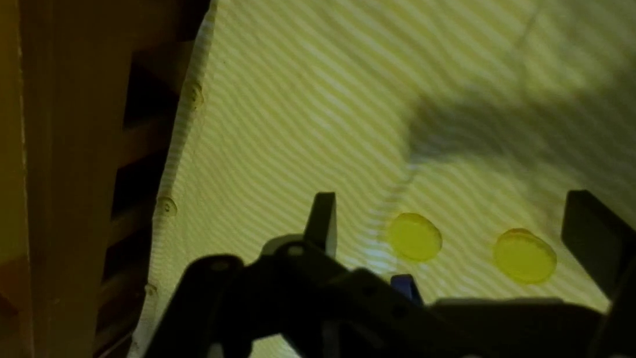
> Width of the yellow circle at pixel (524,258) greater than 0.047 metres?
No
